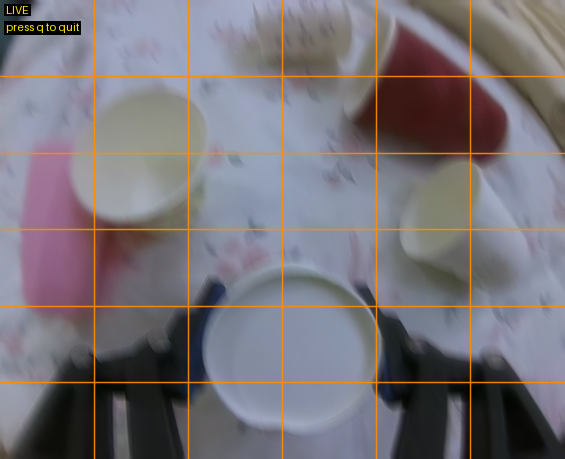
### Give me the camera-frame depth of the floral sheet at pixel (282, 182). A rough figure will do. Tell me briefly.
181 mm, roughly.

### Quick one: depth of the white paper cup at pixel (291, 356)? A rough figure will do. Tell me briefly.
Maybe 75 mm.

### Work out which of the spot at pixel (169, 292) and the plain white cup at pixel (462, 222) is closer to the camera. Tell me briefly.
Closer: the plain white cup at pixel (462, 222)

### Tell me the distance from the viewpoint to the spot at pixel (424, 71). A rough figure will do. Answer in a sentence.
The camera is 138 mm from the spot at pixel (424, 71).

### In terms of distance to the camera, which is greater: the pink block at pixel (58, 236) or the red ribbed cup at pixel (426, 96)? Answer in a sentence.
That would be the red ribbed cup.

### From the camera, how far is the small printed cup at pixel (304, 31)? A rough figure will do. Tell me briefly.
Close to 172 mm.

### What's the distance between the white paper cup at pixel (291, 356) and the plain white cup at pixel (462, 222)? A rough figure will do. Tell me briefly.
About 109 mm apart.

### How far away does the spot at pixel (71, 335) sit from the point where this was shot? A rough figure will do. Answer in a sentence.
I'd estimate 139 mm.

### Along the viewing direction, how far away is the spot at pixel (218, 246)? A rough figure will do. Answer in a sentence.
The camera is 167 mm from the spot at pixel (218, 246).

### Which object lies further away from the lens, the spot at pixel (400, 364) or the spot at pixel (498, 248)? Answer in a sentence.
My answer is the spot at pixel (498, 248).

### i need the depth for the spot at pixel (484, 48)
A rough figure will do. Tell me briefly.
About 216 mm from the camera.

